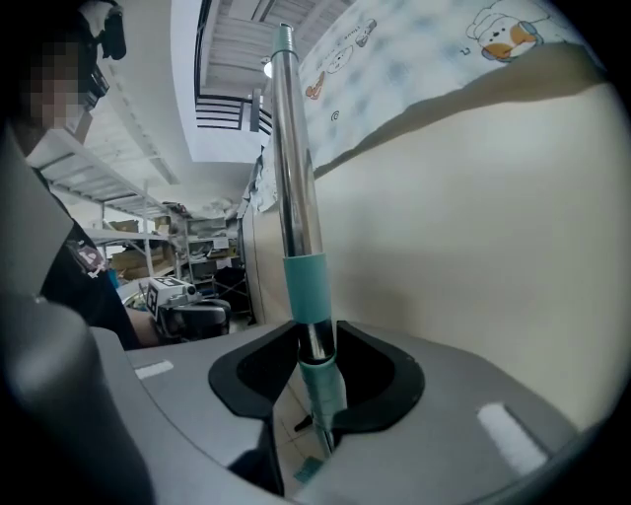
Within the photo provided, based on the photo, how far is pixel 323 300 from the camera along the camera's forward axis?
0.312 feet

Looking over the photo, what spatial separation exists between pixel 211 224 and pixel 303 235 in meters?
3.327

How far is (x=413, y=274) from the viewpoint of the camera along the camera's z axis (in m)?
0.163

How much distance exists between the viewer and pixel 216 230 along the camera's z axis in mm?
2679

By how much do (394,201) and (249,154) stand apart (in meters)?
2.641

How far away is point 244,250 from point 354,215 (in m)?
2.056

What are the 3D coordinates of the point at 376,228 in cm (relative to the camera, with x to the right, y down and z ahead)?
(8.5, -3.1, 20.3)

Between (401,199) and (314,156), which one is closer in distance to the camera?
(401,199)

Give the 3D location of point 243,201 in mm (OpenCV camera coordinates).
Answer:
(-884, -581, 1638)

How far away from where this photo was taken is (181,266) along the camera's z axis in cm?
232.9

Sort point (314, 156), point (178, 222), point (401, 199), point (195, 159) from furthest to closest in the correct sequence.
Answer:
point (178, 222) → point (195, 159) → point (314, 156) → point (401, 199)

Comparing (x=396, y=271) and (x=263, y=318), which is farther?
(x=263, y=318)

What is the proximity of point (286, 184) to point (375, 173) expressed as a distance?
0.156 metres

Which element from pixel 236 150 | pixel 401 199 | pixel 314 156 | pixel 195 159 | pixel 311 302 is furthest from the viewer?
pixel 236 150

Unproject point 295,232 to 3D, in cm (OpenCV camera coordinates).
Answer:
(-1.3, -1.1, 9.2)

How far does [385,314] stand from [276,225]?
1.880ft

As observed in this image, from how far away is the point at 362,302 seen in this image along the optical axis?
0.244 metres

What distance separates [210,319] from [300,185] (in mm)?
244

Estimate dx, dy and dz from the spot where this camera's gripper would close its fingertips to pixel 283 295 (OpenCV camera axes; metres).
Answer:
(-0.151, 0.165, 0.579)

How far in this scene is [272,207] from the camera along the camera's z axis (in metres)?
0.693

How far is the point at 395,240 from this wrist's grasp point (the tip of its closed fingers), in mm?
147

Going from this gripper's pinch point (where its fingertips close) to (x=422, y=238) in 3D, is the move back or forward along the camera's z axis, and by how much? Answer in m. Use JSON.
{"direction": "forward", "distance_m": 0.042}

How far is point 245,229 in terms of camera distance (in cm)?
172.7

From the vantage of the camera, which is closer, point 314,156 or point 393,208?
point 393,208

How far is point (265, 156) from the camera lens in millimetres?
689

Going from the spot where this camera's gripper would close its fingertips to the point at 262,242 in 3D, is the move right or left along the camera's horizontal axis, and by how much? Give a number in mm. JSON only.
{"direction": "left", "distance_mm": 354}

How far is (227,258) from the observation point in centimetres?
279.7
